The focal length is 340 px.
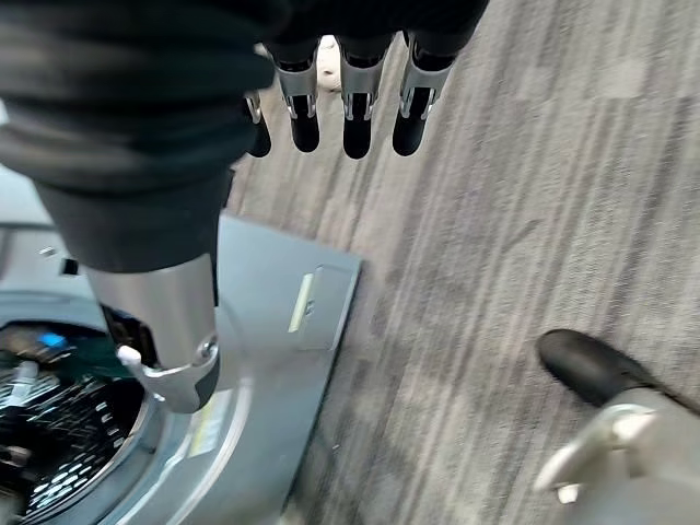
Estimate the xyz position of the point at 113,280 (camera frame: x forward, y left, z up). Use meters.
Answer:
(0.063, 0.041, 0.000)

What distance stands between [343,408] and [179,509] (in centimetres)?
25.5

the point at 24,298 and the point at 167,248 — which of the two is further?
the point at 24,298

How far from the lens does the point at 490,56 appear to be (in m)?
0.550

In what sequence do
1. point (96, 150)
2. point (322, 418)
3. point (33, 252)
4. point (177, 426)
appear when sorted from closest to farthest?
point (96, 150) → point (33, 252) → point (177, 426) → point (322, 418)

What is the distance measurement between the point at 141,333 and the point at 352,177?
0.637m

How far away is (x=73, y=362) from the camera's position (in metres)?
0.329

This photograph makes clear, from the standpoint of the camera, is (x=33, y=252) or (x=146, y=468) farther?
(x=146, y=468)

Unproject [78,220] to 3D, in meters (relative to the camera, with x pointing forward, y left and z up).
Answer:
(0.053, 0.039, 0.009)

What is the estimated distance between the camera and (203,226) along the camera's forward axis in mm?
62

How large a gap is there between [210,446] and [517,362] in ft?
1.279

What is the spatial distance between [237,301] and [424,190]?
350mm

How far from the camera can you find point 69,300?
0.988 ft

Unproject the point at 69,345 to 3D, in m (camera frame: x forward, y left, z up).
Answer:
(0.314, 0.242, -0.058)

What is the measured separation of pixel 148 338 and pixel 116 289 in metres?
0.016

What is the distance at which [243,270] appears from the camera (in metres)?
0.410

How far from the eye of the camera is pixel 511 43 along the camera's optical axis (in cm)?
53.3

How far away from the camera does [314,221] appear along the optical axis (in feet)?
2.334

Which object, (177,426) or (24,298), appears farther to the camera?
(177,426)

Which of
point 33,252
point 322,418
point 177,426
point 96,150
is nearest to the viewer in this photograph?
point 96,150

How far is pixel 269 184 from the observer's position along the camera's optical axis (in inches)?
33.86

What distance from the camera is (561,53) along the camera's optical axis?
19.04 inches

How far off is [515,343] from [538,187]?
210mm
